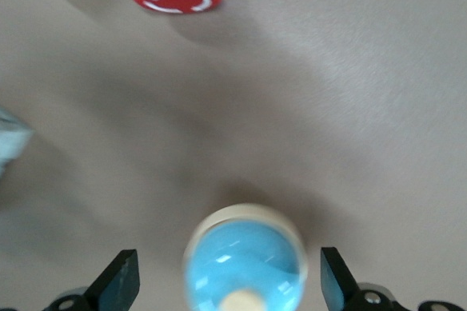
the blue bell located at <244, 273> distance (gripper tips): 3.1 centimeters
